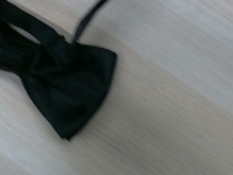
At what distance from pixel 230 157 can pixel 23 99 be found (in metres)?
0.106

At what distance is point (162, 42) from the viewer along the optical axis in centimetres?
16.5

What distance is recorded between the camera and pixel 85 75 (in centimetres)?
15.4

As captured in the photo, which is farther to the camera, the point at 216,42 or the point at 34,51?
the point at 216,42

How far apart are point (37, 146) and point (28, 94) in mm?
28

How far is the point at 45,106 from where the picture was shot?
14.8 centimetres

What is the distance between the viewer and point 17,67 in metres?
0.146

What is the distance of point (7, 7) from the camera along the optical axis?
0.150 m

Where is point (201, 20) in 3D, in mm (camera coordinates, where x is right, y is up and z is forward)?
(43, 34, 166)

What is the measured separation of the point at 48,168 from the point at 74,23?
7.5cm

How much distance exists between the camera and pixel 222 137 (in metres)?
0.166

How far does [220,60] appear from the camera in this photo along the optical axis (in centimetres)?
16.7

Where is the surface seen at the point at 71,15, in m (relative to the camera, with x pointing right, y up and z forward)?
(-0.024, 0.038, 0.161)

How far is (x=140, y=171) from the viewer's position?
163 millimetres

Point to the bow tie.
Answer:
[13, 58]
